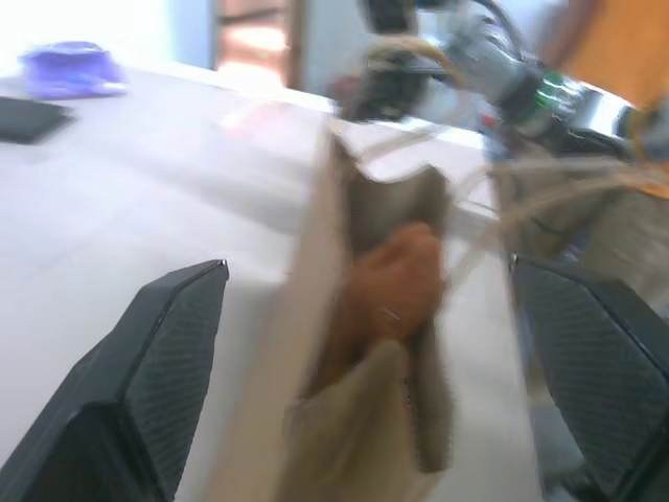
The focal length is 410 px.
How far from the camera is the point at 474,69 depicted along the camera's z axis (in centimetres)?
36.1

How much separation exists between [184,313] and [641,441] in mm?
76

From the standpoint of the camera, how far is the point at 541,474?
0.798ft

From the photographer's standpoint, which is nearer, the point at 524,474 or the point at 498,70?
the point at 524,474

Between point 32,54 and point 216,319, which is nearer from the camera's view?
point 216,319

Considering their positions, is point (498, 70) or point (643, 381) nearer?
point (643, 381)

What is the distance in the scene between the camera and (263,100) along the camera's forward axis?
2.350 ft

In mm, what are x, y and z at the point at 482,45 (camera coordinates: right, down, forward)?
(121, -170, 350)

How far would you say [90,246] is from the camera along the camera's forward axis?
350mm

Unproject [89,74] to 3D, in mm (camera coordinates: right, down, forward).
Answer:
(-375, -257, 613)

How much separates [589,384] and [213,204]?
0.404m

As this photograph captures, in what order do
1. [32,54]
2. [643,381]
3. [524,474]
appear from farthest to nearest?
1. [32,54]
2. [524,474]
3. [643,381]

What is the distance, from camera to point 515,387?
29.6 cm

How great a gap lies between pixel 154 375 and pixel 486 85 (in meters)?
0.382

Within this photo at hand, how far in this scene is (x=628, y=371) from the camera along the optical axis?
0.204 feet

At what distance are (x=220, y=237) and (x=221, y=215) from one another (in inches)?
1.44

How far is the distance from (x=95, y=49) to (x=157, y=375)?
72.4 centimetres

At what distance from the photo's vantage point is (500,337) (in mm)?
337

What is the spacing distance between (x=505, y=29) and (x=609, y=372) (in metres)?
0.372

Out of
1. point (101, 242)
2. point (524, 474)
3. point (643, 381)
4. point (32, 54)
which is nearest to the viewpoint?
point (643, 381)

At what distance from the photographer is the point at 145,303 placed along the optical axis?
7.2cm

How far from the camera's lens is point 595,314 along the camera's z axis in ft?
0.234

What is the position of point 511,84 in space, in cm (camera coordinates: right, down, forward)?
(15.3, -14.3, 36.5)
